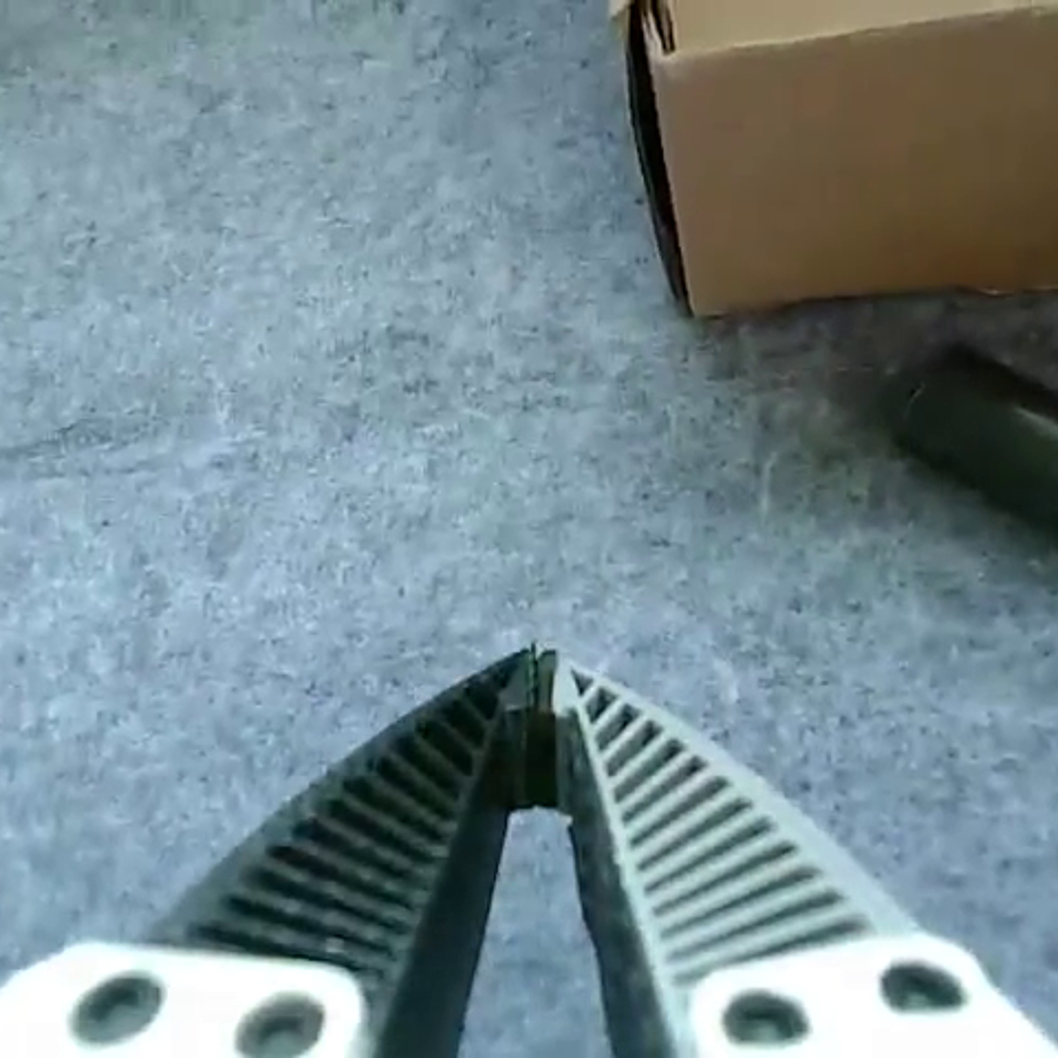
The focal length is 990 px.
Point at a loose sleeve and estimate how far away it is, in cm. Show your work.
Pixel: (1030, 450)
Endpoints: (986, 499), (1046, 386)
Size in pixels = sqrt((1046 - 986)^2 + (499 - 386)^2) = 128 px
Physical size ≈ 1.8 cm
Distance = focal length * physical size / size in pixels = 990 * 1.8 / 128 = 13.9 cm
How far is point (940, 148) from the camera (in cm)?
12.9
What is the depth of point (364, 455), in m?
0.175
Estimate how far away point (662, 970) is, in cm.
7.8
